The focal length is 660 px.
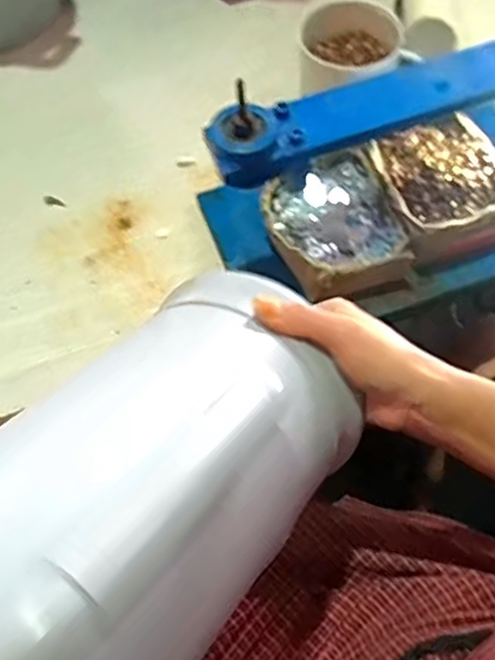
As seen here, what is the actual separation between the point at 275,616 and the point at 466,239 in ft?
1.224

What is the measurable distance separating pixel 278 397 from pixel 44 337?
1.094 feet

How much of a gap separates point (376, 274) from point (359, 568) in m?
0.267

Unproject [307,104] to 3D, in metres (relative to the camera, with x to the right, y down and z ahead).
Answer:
(0.047, -0.175, 0.508)

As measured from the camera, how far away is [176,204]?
27.30 inches

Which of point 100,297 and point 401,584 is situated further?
point 100,297

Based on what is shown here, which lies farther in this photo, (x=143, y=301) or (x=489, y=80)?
(x=143, y=301)

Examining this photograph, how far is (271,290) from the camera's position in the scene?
427 mm

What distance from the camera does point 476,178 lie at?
2.009 feet

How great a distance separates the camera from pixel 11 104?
2.578ft

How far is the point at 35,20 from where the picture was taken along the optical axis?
829 mm

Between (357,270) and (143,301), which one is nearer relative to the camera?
(357,270)

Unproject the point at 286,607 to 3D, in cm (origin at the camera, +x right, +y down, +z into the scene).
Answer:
(3.3, 23.5, 55.7)

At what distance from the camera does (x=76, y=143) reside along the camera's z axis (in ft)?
2.463

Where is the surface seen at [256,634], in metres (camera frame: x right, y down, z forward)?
(0.007, 0.245, 0.530)

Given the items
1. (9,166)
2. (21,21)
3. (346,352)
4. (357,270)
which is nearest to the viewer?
(346,352)

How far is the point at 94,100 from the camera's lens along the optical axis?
781mm

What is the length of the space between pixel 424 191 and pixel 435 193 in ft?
0.034

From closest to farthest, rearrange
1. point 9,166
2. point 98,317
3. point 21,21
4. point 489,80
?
point 489,80 < point 98,317 < point 9,166 < point 21,21

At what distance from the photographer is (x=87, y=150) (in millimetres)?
746

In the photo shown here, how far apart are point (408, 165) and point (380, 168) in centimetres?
2.7

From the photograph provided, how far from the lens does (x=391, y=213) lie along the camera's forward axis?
604 mm

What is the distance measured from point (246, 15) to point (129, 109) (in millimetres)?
198
